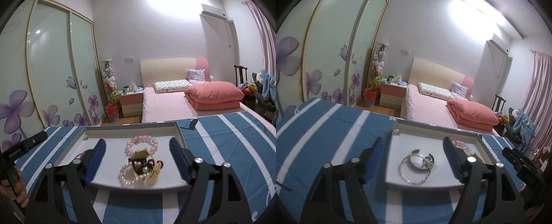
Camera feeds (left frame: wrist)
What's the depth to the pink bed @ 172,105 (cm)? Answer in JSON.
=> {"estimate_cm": 124}
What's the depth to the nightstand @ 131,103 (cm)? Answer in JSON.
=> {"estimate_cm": 198}
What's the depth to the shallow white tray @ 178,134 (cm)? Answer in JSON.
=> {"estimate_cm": 28}
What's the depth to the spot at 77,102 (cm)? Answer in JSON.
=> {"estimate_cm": 137}
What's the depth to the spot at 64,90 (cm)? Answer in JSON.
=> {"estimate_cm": 111}
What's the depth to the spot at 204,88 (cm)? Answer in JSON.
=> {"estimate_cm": 97}
